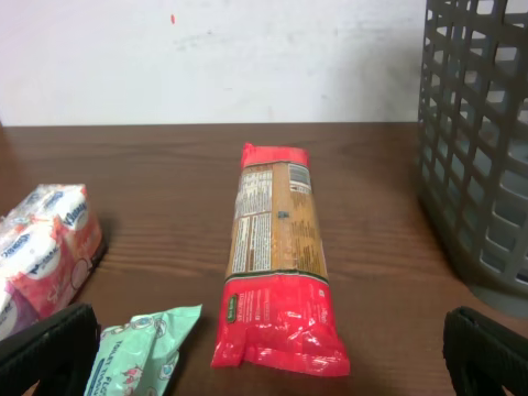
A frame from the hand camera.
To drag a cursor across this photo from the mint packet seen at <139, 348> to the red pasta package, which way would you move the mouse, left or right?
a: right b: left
a
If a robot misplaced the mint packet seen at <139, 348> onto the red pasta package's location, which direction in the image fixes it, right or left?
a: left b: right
a
